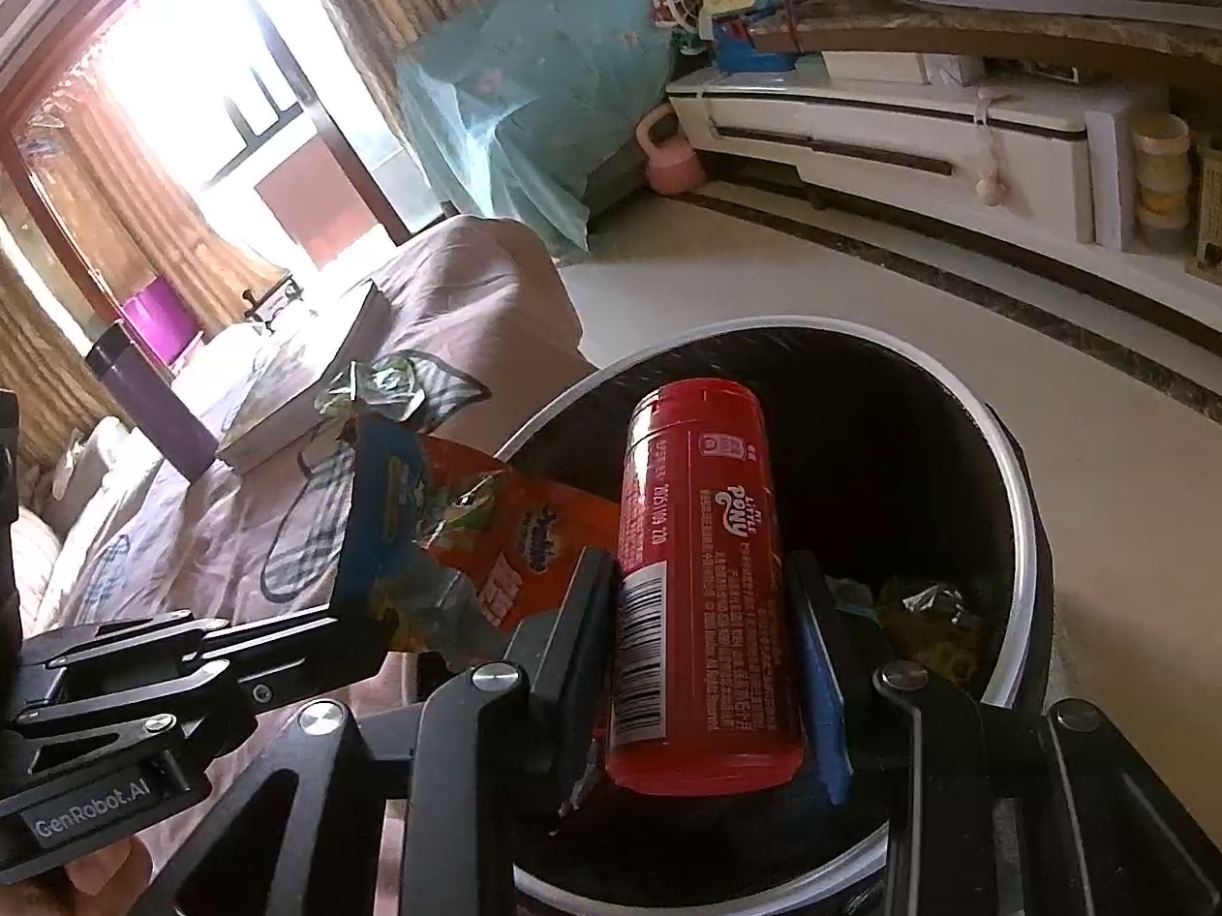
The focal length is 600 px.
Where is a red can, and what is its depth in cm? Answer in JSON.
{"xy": [705, 713], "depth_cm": 8.8}
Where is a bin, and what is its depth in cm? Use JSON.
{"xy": [893, 473], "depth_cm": 21.1}
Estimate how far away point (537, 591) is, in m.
0.15
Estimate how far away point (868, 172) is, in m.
1.05
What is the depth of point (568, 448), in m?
0.24
